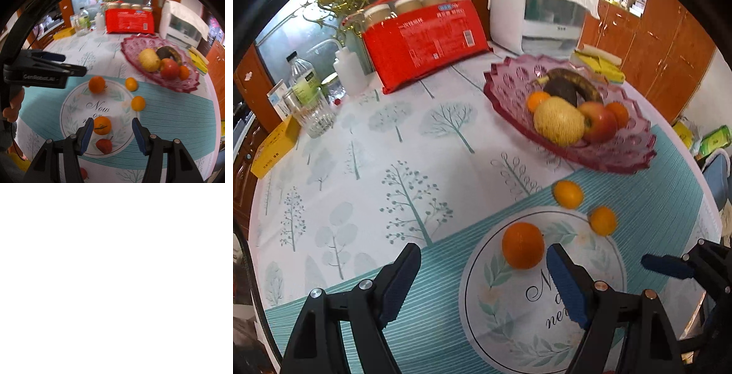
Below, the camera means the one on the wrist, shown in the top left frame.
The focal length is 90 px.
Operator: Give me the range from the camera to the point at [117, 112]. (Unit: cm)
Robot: ~19.7 cm
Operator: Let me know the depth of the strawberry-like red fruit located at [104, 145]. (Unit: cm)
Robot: ~13.8 cm
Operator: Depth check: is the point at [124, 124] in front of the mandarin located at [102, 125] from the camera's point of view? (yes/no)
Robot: No
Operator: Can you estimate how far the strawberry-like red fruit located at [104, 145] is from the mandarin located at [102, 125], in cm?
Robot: ~4.0 cm
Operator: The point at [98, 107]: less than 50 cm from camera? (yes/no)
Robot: Yes
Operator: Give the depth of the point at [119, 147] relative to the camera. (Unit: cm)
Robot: ~15.6 cm
